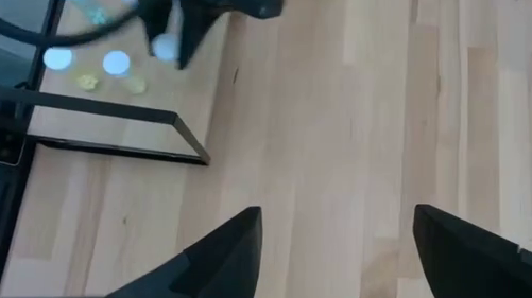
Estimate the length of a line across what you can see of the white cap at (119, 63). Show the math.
Physical size ≈ 2.7 cm
Edge pixels: (103, 63), (130, 63)
Size in pixels = 130 − 103 = 27 px
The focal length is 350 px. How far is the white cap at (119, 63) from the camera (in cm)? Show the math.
Depth = focal length × physical size ÷ size in pixels = 350 × 2.7 ÷ 27 = 35.0 cm
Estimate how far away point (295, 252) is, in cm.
43.9
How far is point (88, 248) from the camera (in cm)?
41.6
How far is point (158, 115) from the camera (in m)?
0.270
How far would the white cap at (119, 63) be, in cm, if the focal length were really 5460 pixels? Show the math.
Depth = focal length × physical size ÷ size in pixels = 5460 × 2.7 ÷ 27 = 546.0 cm
